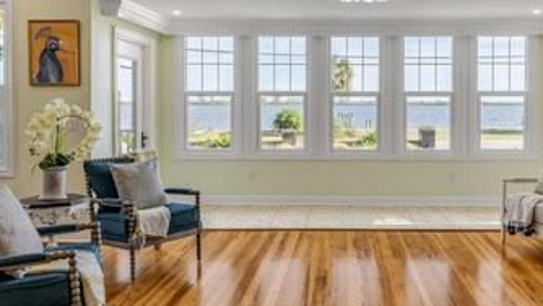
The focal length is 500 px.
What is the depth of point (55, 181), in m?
3.762
